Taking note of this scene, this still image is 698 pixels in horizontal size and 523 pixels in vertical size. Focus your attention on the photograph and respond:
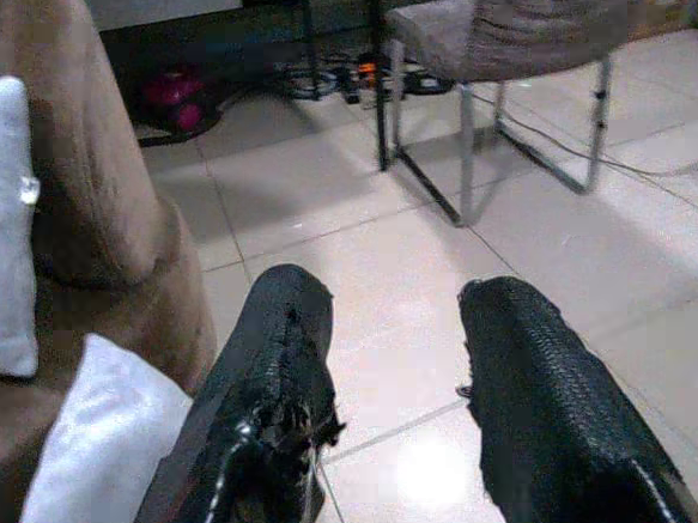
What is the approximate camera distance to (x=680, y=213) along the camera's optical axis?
1.148 metres

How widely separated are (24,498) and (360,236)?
0.837 m

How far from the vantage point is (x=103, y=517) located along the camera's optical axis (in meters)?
0.443

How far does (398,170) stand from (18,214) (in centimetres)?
103.0

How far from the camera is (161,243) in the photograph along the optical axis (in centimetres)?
72.1

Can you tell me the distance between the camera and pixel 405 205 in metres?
1.272

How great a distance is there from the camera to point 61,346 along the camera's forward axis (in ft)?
1.830

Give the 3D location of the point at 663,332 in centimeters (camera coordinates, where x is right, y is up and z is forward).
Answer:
(60.5, -13.6, 92.1)

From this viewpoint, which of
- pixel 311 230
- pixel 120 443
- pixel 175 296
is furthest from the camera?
pixel 311 230

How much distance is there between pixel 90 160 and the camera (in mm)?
552

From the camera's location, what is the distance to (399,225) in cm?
121.5

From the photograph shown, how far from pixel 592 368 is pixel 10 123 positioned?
22.84 inches

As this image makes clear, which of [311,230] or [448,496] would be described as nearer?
[448,496]

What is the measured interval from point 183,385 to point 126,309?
0.622ft

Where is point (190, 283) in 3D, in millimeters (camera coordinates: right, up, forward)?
(-248, -34, 771)

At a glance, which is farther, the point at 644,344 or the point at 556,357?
the point at 644,344

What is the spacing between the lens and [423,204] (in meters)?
1.269

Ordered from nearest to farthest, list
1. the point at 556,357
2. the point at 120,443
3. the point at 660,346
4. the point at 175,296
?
the point at 556,357
the point at 120,443
the point at 175,296
the point at 660,346

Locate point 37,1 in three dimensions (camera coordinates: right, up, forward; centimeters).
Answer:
(-36.2, 30.3, 56.5)

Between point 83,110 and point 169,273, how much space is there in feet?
0.803

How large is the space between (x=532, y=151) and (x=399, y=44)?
49.4cm

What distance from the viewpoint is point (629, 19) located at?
3.107 feet

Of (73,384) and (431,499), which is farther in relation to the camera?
(431,499)
